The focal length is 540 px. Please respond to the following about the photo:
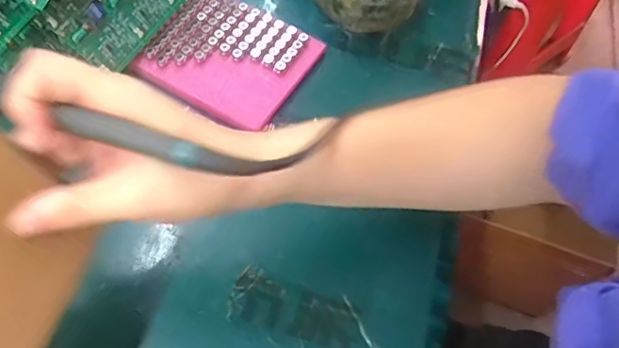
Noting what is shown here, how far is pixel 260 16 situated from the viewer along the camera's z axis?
0.45 metres

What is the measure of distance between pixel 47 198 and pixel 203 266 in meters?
0.15

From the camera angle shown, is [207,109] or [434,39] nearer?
[207,109]

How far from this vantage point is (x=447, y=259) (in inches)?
15.43

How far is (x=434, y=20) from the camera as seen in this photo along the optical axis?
49.8 centimetres

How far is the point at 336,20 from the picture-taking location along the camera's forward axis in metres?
0.48

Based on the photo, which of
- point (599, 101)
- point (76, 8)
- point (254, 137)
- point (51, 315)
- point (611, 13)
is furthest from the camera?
point (611, 13)

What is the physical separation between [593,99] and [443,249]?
129 mm

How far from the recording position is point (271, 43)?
1.442 ft

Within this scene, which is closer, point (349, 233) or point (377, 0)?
point (349, 233)

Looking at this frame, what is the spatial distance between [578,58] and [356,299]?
161.2 cm

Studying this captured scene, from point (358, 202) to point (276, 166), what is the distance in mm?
98

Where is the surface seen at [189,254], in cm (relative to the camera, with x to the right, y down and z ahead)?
(-8.1, 5.4, 35.5)

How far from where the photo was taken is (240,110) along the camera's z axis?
1.351 ft

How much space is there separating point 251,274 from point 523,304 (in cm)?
82.1

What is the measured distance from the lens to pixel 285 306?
35.4 centimetres

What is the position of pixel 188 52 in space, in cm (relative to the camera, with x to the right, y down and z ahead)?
(-9.8, -9.8, 42.4)

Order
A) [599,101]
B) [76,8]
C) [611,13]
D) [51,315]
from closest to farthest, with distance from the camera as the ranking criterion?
[51,315] < [599,101] < [76,8] < [611,13]

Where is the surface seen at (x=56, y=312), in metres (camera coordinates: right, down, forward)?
(-0.117, 0.064, 0.235)

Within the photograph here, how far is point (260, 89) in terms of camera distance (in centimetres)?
42.2

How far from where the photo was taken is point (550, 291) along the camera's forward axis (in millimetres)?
983

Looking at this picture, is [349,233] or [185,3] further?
[185,3]

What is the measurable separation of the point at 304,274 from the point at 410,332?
0.07 m
